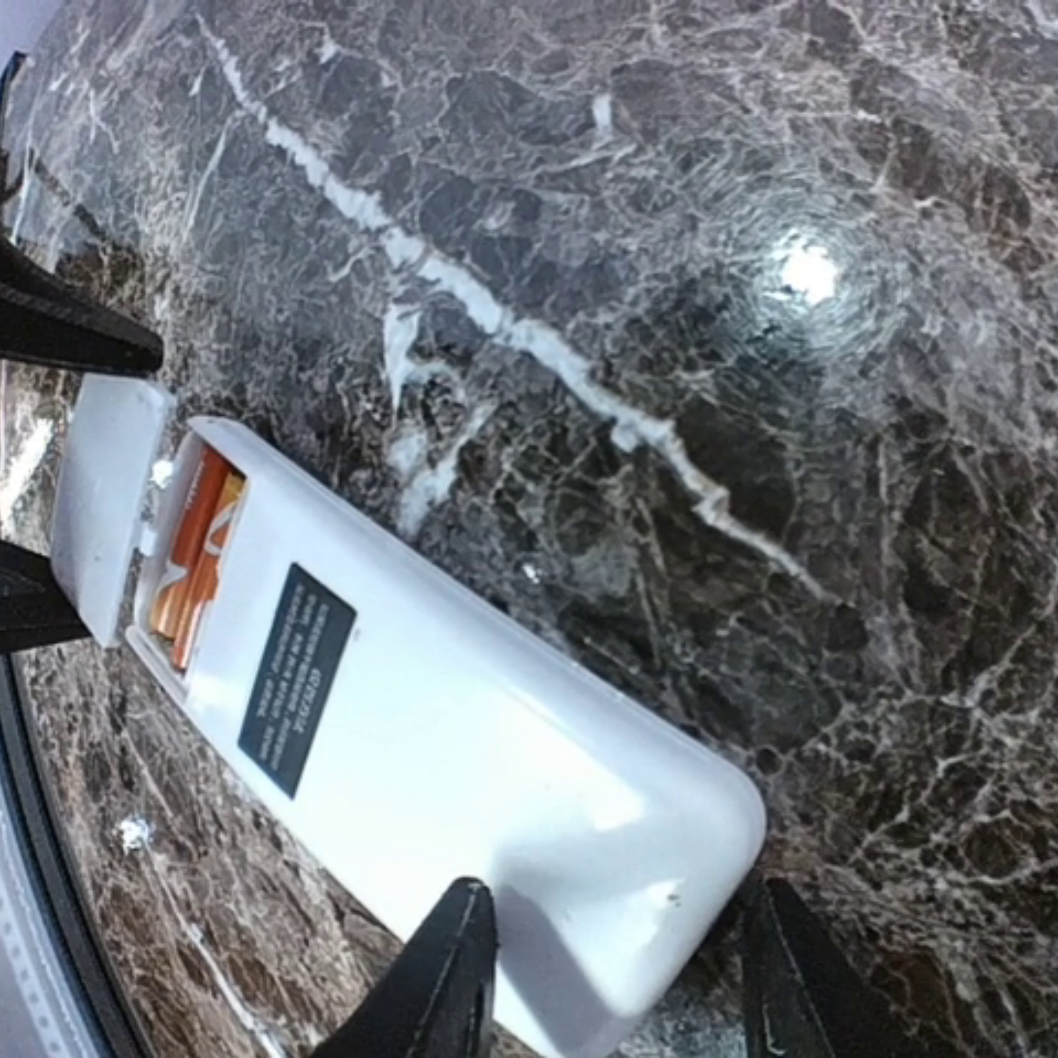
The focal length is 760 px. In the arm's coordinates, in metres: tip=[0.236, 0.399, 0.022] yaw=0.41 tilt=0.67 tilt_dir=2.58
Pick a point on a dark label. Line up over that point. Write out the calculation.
Dark label: pixel (311, 627)
Going straight down, the gripper lands at: (623, 914)
Offset right in the picture ~ -0.051 m
Offset up in the picture ~ 0.038 m
Picture right, in the arm's axes = (cos(yaw), sin(yaw)) = (cos(0.41), sin(0.41)) = (0.917, 0.399)
Picture up, in the arm's axes = (-sin(yaw), cos(yaw)) = (-0.399, 0.917)
Move = offset right * picture right + offset up * picture up = -0.051 * (0.917, 0.399) + 0.038 * (-0.399, 0.917) = (-0.062, 0.014) m
Goal = tip + move = (0.236, 0.399) + (-0.062, 0.014) = (0.174, 0.413) m
Distance to move = sqrt((-0.062)**2 + 0.014**2) = 0.064 m
Already lined up (within 0.02 m)? 0.064 >= 0.02, so no
